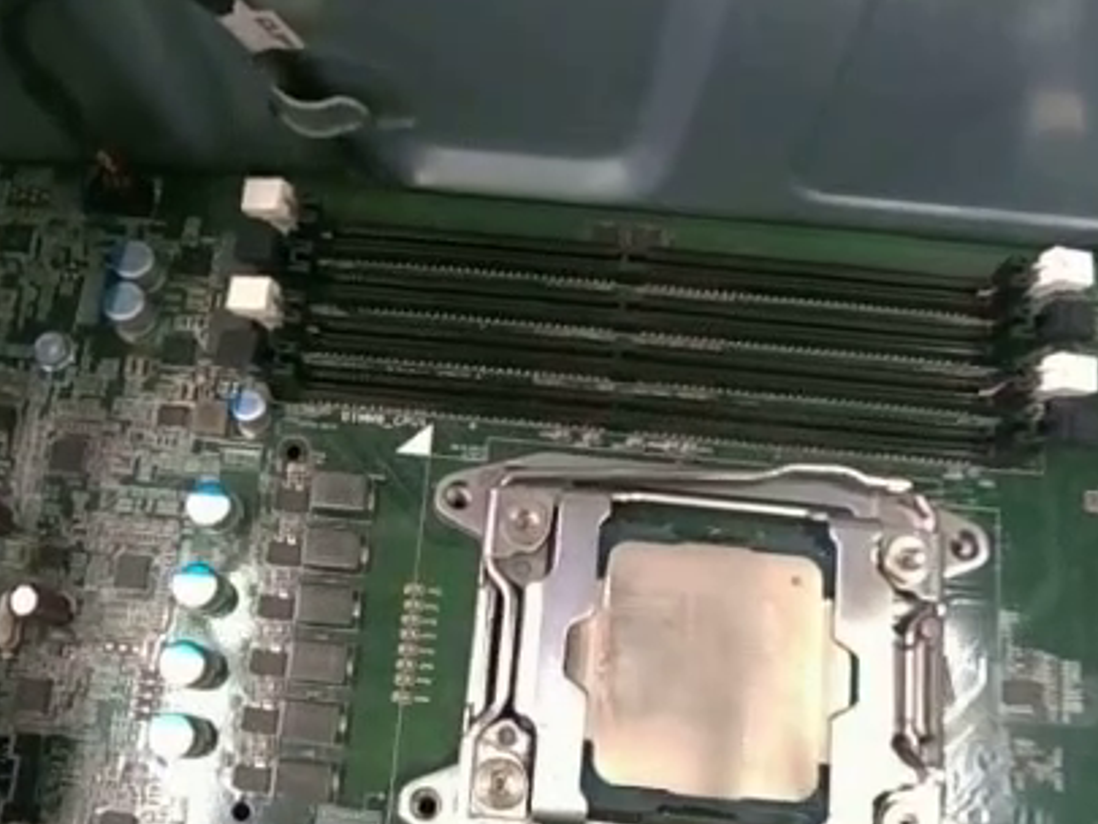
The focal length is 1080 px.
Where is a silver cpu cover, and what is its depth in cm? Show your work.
Pixel: (717, 673)
Endpoints: (472, 665), (944, 685)
Span in pixels = sqrt((944 - 472)^2 + (685 - 665)^2) = 472 px
Real span ≈ 8.3 cm
Distance from the camera = focal length * real span / span in pixels = 1080 * 8.3 / 472 = 19.0 cm
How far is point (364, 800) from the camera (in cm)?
18.8
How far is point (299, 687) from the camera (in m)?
0.191
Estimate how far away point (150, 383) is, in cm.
20.8
